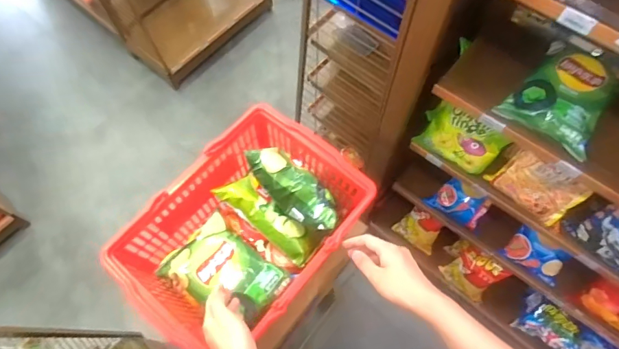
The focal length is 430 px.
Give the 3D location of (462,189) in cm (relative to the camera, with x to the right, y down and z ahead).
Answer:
(44.5, 4.3, 123.6)

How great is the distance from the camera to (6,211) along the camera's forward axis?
1646mm

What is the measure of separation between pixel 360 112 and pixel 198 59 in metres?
1.18

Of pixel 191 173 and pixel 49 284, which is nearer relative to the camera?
pixel 191 173

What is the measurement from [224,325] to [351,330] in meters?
1.25

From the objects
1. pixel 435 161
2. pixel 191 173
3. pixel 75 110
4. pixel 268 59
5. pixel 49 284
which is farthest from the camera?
pixel 268 59

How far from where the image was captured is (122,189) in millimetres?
1948

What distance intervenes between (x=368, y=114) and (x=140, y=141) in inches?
53.78

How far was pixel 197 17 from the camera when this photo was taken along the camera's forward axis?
2.08m

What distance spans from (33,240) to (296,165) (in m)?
1.47

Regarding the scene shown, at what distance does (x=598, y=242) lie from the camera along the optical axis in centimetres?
92.9

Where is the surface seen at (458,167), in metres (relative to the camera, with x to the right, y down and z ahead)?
(0.359, -0.016, 1.025)

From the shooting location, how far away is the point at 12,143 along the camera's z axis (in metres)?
1.86

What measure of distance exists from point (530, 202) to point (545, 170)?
11.2 cm

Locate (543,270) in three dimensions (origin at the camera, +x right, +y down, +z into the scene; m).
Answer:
(0.652, 0.267, 1.189)

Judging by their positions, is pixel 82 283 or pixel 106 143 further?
pixel 106 143

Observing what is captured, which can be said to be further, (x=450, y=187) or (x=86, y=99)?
(x=86, y=99)

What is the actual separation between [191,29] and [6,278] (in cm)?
131.0

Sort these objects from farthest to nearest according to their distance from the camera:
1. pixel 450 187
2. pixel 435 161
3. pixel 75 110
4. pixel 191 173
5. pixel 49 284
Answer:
pixel 75 110
pixel 49 284
pixel 450 187
pixel 435 161
pixel 191 173

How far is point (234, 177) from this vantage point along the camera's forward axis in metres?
0.92

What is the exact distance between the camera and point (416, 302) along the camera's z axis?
526mm

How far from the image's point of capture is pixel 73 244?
1806 mm

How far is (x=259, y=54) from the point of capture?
220.5 cm
